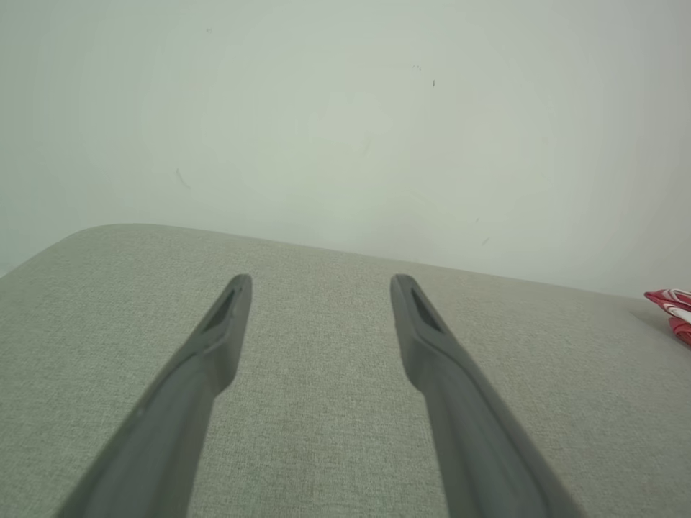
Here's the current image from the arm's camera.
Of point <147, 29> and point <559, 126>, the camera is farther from point <559, 126>.
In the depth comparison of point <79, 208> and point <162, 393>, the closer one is point <162, 393>.
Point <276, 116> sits 0.544 meters from the camera.
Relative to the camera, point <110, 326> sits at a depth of 0.265 meters.
